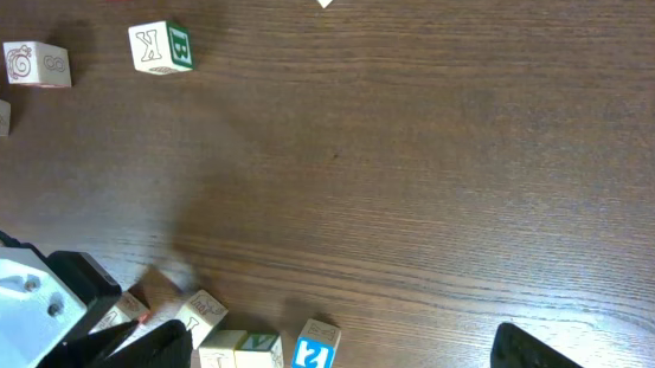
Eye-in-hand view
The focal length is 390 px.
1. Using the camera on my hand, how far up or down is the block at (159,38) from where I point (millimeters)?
Up 64 millimeters.
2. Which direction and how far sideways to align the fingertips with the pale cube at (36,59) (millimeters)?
Left 236 millimeters.
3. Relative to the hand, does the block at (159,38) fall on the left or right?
Left.
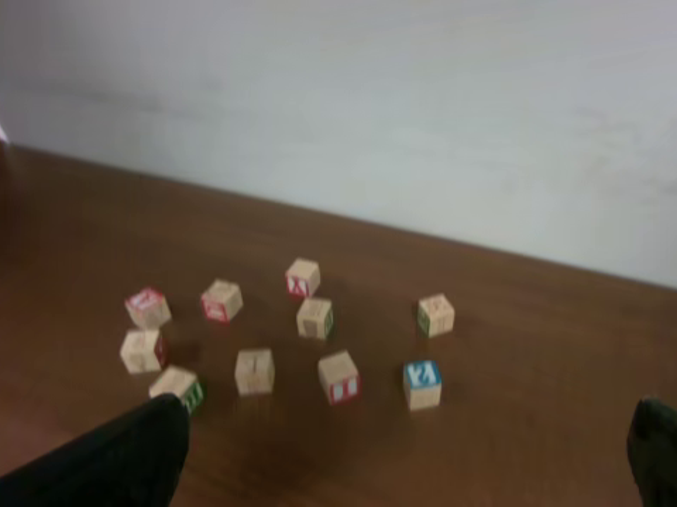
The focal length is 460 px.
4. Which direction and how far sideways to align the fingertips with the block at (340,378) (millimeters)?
Left 63 millimeters.
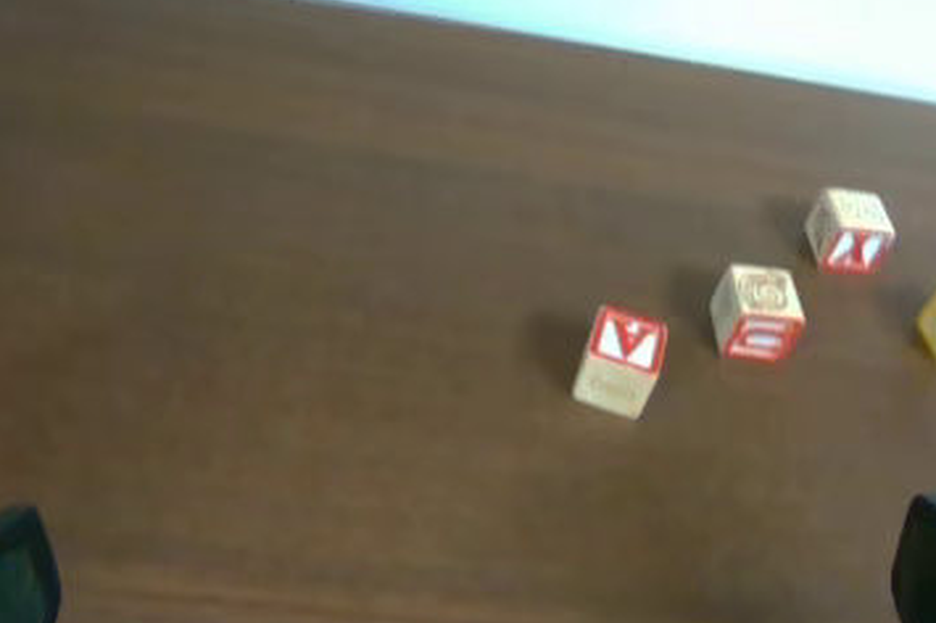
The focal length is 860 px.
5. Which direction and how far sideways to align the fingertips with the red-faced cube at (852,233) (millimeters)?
Right 192 millimeters.
